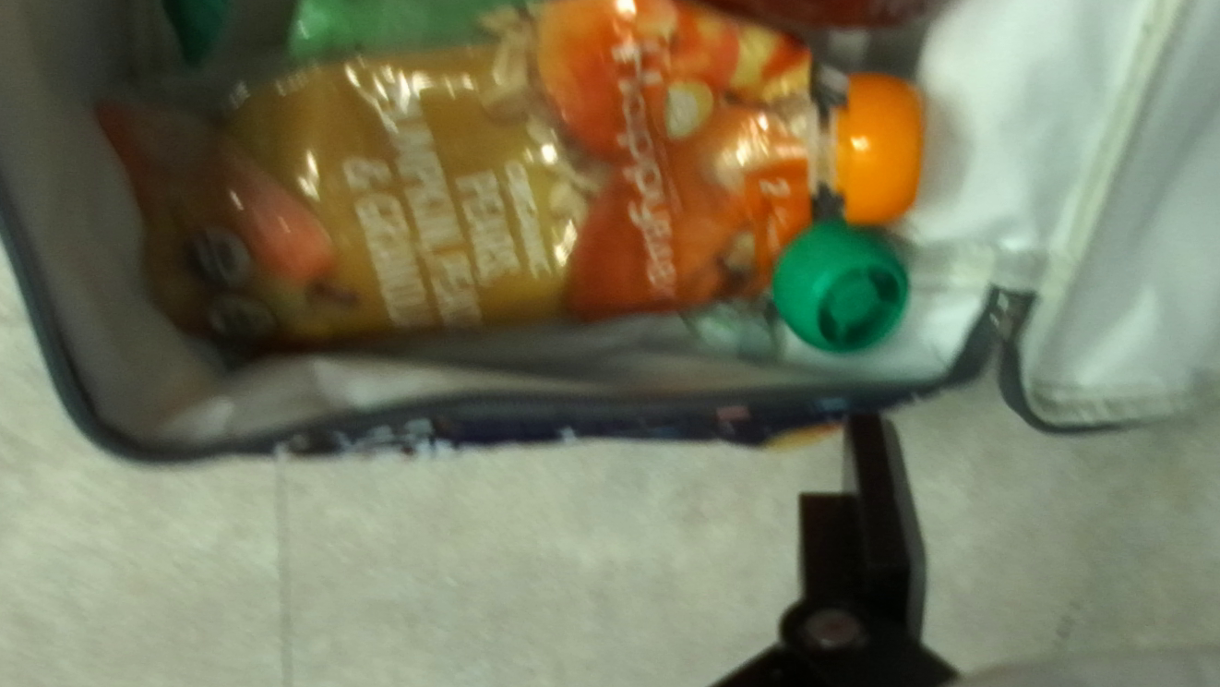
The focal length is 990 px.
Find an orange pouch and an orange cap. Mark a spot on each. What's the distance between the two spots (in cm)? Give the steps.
Orange pouch: pixel (415, 210), depth ~ 20.0 cm
Orange cap: pixel (878, 148), depth ~ 21.7 cm
Offset across the image ~ 9.7 cm
Depth offset = 21.7 - 20.0 = 1.7 cm
Straight-line distance = sqrt(offset across the image**2 + depth offset**2) = sqrt(9.7**2 + 1.7**2) = 9.8 cm
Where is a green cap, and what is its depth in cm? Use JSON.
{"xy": [840, 286], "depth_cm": 23.5}
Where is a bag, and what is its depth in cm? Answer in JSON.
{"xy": [485, 417], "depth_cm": 19.0}
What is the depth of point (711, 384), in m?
0.22
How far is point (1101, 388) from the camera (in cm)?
32.0
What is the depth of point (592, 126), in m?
0.21
